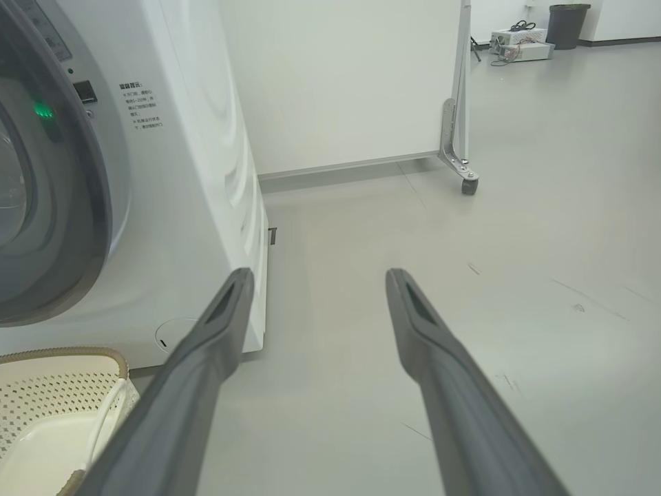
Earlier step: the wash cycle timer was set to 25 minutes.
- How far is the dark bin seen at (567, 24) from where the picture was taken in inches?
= 111
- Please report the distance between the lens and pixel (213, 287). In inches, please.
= 19
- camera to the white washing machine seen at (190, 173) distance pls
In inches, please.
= 15
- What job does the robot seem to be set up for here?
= It seems to be set up for doing laundry.
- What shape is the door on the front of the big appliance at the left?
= Round
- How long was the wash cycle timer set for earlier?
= The wash cycle timer was set for 25 minutes.
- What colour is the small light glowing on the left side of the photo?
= The small glowing light is green.
